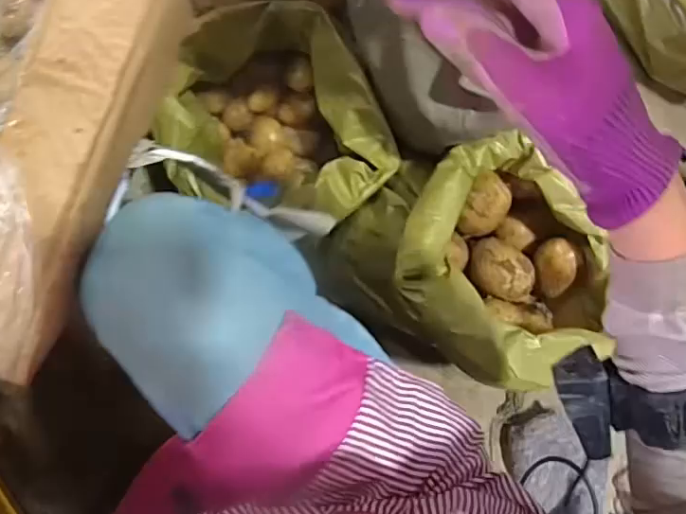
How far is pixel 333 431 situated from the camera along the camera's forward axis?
37.5 cm

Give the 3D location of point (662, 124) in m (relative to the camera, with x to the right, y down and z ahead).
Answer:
(0.597, -0.263, 0.952)

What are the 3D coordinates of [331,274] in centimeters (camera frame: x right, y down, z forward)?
(-1.5, 2.3, 74.3)

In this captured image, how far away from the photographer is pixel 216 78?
76.8 cm

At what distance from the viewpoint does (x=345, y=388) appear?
38.0 cm

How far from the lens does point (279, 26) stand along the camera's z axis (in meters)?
0.633

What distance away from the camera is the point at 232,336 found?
1.122ft

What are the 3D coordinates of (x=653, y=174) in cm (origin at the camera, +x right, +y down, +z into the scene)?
(13.4, -3.9, 22.4)

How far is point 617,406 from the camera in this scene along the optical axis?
11.80 inches

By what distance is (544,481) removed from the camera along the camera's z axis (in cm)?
82.7

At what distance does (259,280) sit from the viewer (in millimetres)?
361

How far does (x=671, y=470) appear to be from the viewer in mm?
276
